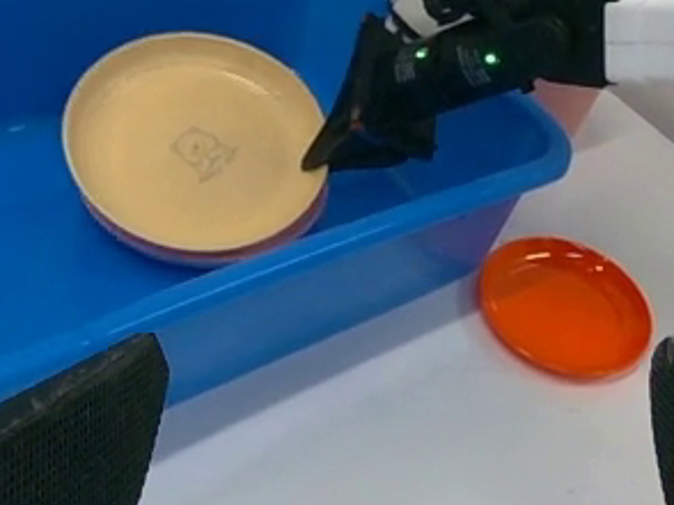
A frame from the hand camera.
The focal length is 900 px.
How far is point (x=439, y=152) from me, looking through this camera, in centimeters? Maybe 77.8 cm.
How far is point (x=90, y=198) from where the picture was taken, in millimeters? Point (x=90, y=198) sits about 674 mm away.
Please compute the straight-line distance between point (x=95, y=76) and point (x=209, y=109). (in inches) They're about 3.6 in apart.
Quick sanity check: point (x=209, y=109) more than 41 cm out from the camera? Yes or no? Yes.
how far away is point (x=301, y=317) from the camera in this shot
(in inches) The camera is 24.7 in from point (x=301, y=317).
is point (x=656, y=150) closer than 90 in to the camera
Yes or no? Yes.
